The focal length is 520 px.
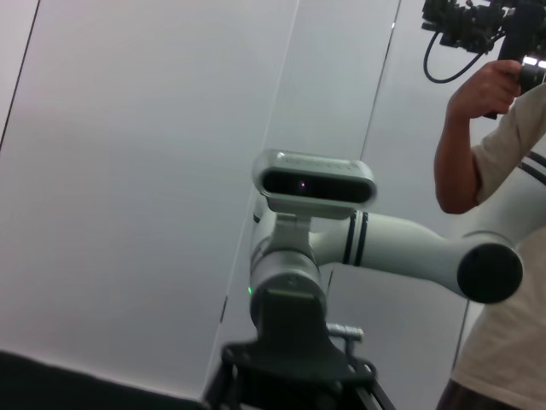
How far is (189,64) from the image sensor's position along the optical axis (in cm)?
86.2

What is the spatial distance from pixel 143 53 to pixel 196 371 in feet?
1.728

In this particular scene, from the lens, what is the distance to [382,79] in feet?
3.347

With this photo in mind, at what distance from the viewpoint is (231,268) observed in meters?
0.858

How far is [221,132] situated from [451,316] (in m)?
0.544

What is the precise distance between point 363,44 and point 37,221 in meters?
0.657

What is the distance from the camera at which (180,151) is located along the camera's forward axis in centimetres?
85.5

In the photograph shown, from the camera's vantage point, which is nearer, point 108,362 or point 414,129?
point 108,362

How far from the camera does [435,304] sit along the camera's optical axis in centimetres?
97.5

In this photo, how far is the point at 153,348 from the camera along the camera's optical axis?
845 mm

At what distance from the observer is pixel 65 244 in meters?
0.835

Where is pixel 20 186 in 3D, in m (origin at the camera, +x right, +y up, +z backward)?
(-0.390, 0.033, -0.830)

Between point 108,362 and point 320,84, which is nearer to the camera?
point 108,362

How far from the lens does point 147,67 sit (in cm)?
85.6

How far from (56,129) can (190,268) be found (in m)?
0.309

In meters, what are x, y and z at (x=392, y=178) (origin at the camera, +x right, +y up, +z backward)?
(0.244, 0.055, -1.016)

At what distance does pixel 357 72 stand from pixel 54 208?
1.935 ft

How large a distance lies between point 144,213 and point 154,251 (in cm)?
6.3

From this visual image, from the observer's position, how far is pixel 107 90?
84.8 centimetres

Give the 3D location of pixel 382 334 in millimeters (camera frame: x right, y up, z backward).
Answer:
(214, -236, -970)
